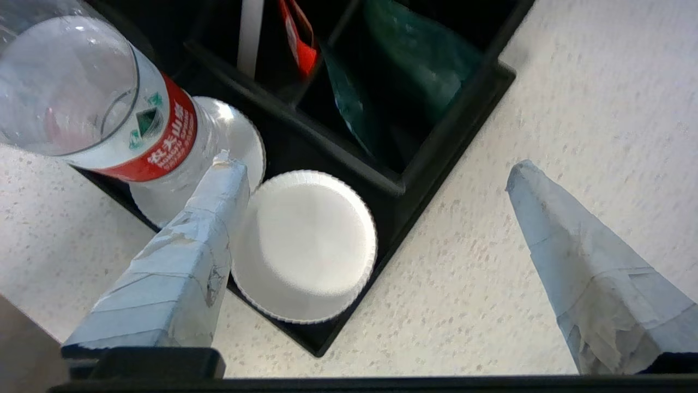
1. Give me the depth of the surface at column 484, row 283.
About 25.3 cm.
2. Give me the depth of the surface at column 404, row 258.
About 25.9 cm.
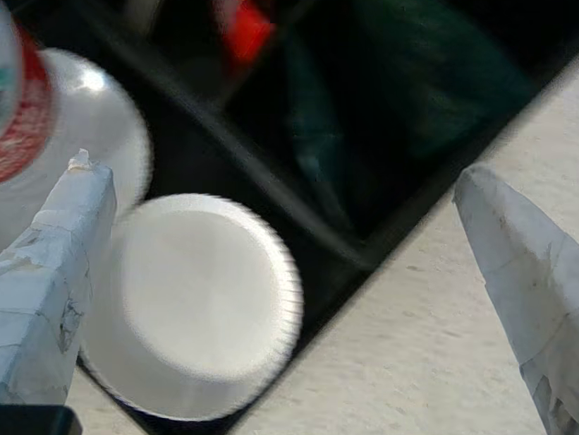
3. Give me the depth of the surface at column 89, row 197.
About 10.2 cm.
4. Give me the depth of the surface at column 292, row 42.
About 16.5 cm.
